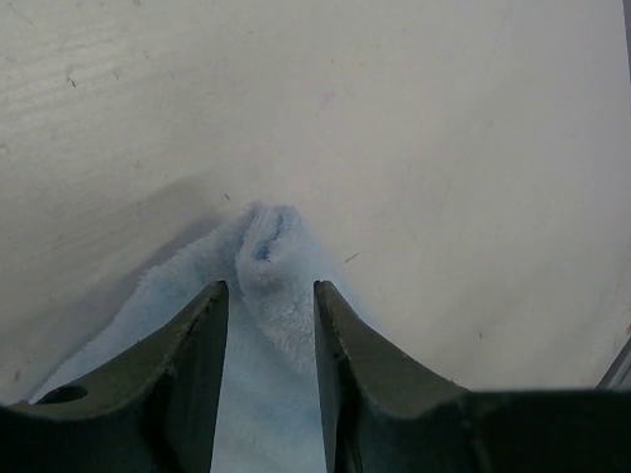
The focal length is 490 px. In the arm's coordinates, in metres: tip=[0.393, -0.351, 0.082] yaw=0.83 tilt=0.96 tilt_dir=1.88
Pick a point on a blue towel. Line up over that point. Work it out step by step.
Blue towel: at (263, 252)
Going straight down, the gripper lands at: (183, 258)
Gap right in the image ≈ 0.029 m
Gap up in the image ≈ 0.002 m
Image right, in the arm's axes = (cos(yaw), sin(yaw)) = (cos(0.83), sin(0.83)) = (0.675, 0.738)
Image up, in the arm's axes = (-sin(yaw), cos(yaw)) = (-0.738, 0.675)
Move = gap right · image right + gap up · image up = 0.029 · (0.675, 0.738) + 0.002 · (-0.738, 0.675) = (0.018, 0.023) m
Goal = tip + move = (0.393, -0.351) + (0.018, 0.023) = (0.411, -0.328) m
Distance to move = √(0.018² + 0.023²) = 0.029 m
Lined up already (within 0.02 m)? 0.029 ≥ 0.02, so no
